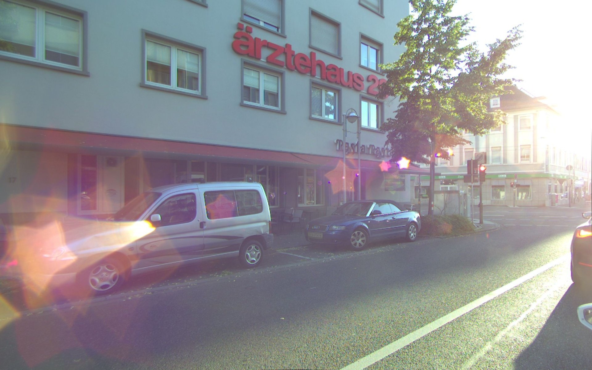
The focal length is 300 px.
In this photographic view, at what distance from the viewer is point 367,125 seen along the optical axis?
16.2 meters

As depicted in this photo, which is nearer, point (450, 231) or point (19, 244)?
point (19, 244)

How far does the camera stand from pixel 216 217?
5845mm

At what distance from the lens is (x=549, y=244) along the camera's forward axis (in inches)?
339

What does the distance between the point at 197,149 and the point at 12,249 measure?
4979 mm

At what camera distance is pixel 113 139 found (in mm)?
8172

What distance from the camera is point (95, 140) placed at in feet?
24.9

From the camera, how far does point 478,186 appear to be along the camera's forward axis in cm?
3839

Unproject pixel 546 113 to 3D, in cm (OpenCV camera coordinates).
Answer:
(3032, -865, 3710)

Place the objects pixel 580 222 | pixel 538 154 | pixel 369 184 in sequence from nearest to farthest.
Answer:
pixel 580 222
pixel 369 184
pixel 538 154

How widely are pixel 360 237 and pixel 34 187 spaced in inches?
337

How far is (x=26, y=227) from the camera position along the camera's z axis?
7.56 metres

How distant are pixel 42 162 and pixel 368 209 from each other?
880 centimetres

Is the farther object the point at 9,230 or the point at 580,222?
the point at 9,230

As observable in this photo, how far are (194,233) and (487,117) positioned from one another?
10.9 meters

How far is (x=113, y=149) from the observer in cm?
707

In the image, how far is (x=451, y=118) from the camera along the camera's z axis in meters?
11.3

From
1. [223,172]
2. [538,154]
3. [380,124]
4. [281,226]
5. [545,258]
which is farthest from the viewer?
[538,154]

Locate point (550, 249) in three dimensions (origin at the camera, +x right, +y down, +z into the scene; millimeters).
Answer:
(6700, 1584, 8077)

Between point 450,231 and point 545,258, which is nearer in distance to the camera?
point 545,258

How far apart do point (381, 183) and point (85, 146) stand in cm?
1359

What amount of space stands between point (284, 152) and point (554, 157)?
43.4 m

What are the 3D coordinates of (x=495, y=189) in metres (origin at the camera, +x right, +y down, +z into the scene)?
(24.43, 0.22, 37.57)
